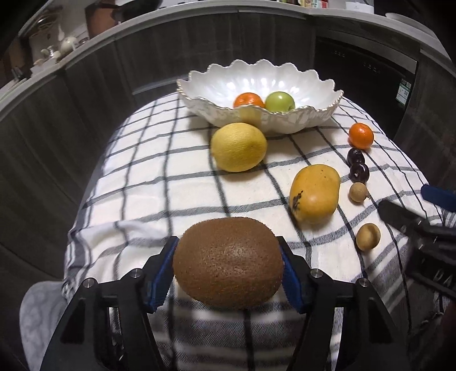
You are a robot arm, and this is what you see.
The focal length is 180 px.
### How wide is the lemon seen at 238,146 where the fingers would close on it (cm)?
5.8 cm

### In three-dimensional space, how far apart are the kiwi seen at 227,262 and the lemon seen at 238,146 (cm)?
11.9 cm

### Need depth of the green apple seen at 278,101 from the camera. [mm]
222 mm

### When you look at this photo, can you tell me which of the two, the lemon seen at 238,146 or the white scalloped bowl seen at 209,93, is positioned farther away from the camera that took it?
The white scalloped bowl

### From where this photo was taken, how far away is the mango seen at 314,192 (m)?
0.133 m

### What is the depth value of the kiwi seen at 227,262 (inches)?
3.0 in

